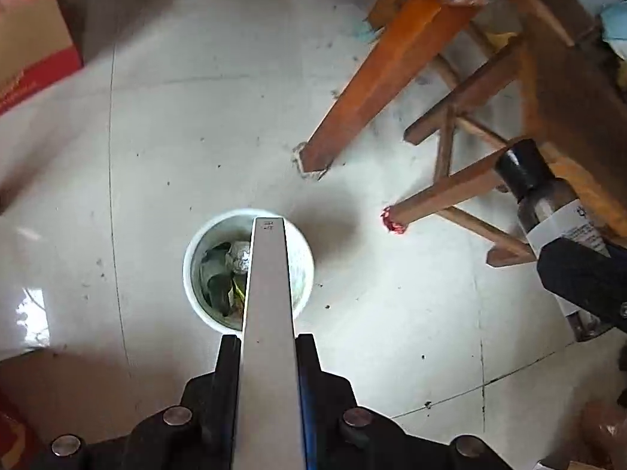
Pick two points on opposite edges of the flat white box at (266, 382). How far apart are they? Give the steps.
Physical span ≈ 1.6 cm
Opposite edges: (238, 381), (300, 385)
Span in the image = √((300 − 238)² + (385 − 381)²) = 62 px
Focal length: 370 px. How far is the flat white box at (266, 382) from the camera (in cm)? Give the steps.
Distance = focal length × physical span / span in the image = 370 × 1.6 / 62 = 9.5 cm
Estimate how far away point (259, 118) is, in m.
0.724
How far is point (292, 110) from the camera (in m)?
0.739
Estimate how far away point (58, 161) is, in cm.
64.0
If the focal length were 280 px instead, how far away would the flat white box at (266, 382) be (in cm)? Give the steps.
Distance = focal length × physical span / span in the image = 280 × 1.6 / 62 = 7.2 cm
